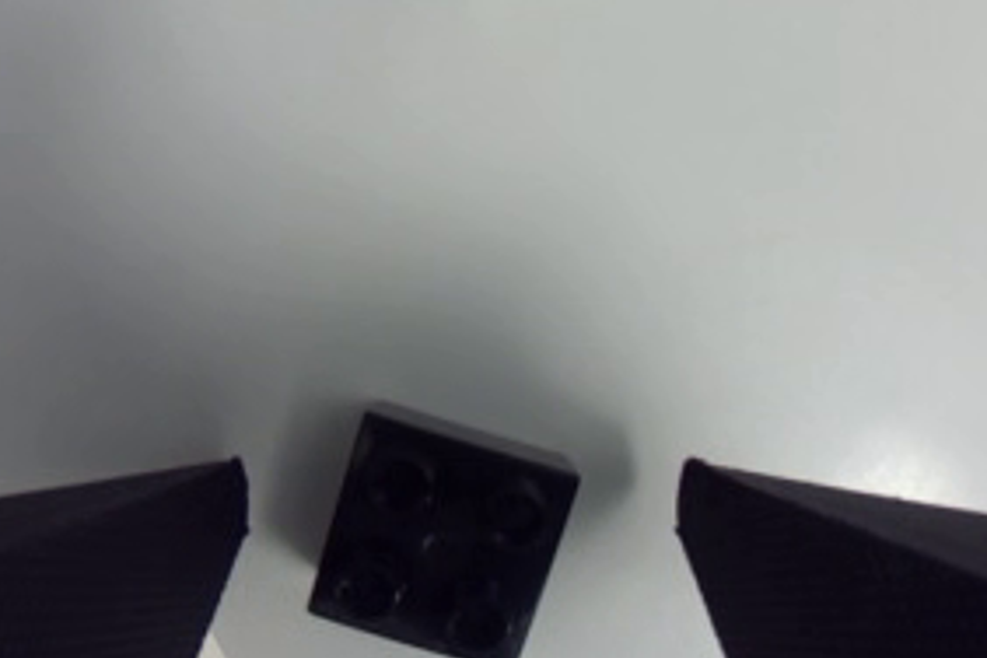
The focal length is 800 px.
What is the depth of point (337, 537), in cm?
10.6
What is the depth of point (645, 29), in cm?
13.0
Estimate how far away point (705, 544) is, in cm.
10.0
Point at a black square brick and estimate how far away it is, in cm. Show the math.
Position in the image: (439, 551)
Edge pixels: (337, 507), (548, 570)
Size in pixels = √((548 − 337)² + (570 − 507)²) = 220 px
True size ≈ 3.1 cm
Depth = focal length × true size ÷ size in pixels = 800 × 3.1 ÷ 220 = 11.3 cm
